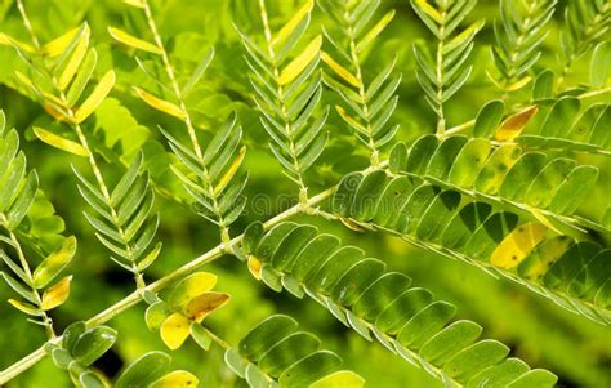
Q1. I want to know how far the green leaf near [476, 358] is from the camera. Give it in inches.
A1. The depth is 11.3 in.

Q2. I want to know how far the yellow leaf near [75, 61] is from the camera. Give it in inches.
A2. The depth is 12.1 in.

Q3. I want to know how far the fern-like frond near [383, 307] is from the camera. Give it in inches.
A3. The depth is 11.6 in.

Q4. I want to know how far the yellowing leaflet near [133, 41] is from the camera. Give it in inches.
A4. The depth is 12.6 in.

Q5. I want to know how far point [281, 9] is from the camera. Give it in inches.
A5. The depth is 15.5 in.

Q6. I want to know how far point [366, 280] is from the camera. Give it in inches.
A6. The depth is 11.6 in.

